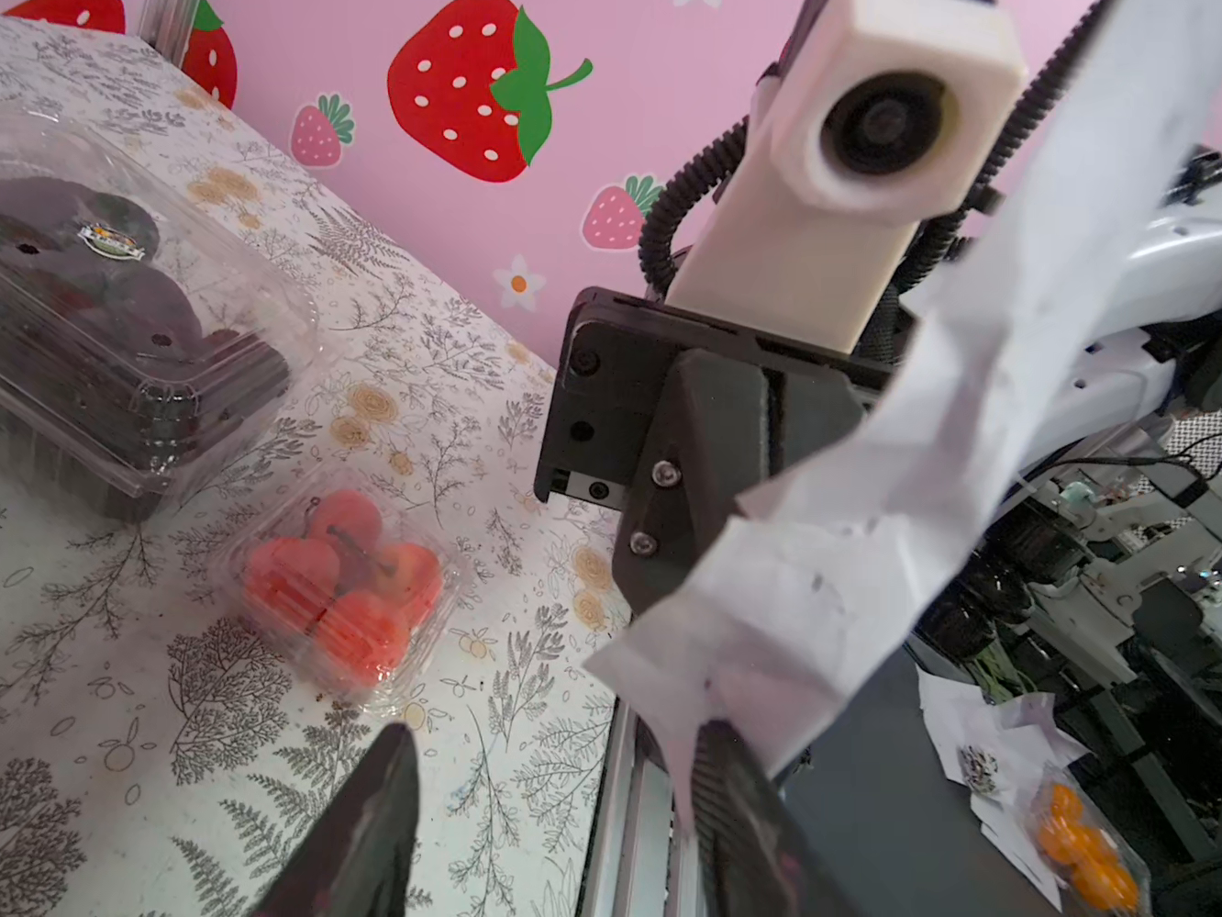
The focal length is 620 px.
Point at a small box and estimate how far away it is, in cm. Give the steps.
Position in the image: (338, 574)
Edges: (268, 511), (429, 656)
Span in pixels = sqrt((429 - 268)^2 + (656 - 511)^2) = 217 px
True span: about 10.1 cm
Distance from the camera = focal length * true span / span in pixels = 620 * 10.1 / 217 = 28.9 cm
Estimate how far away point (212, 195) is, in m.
0.520
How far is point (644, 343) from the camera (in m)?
0.148
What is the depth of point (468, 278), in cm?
70.7
